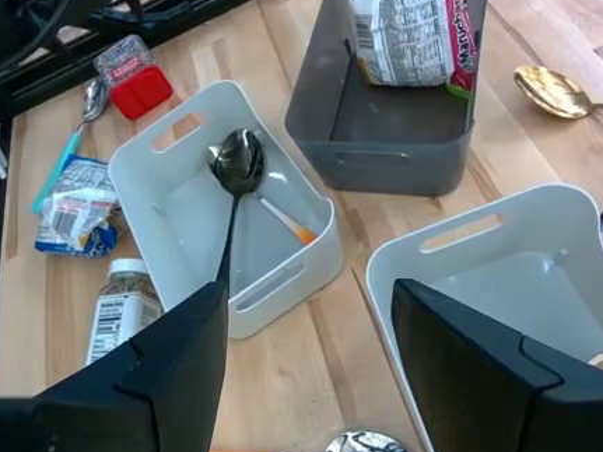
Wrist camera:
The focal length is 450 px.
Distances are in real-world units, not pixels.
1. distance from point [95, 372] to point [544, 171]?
0.383 meters
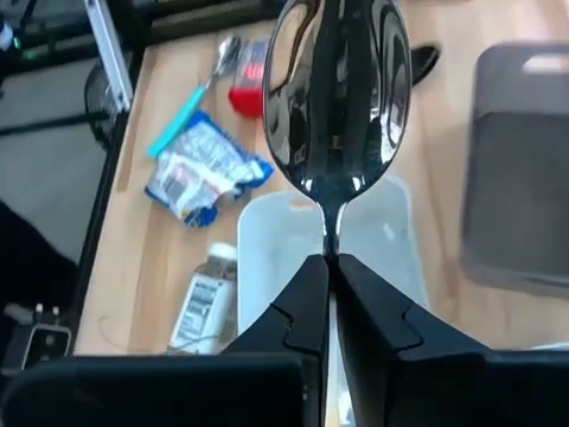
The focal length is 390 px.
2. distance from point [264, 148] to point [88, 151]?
0.258 meters
